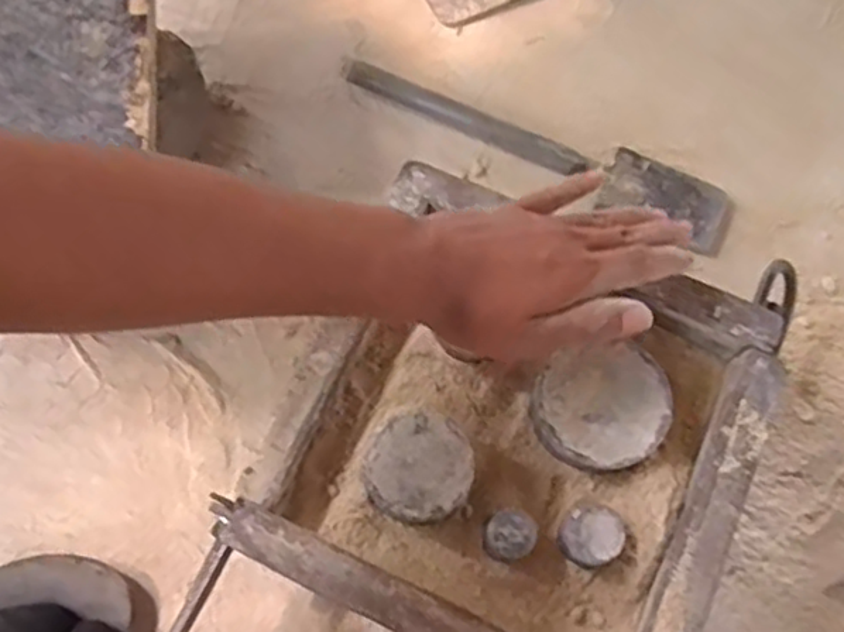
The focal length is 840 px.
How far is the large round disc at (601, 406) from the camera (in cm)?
47.1
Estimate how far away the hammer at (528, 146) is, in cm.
64.2
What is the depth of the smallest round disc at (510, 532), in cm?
44.7
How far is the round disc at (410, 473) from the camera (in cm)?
45.6
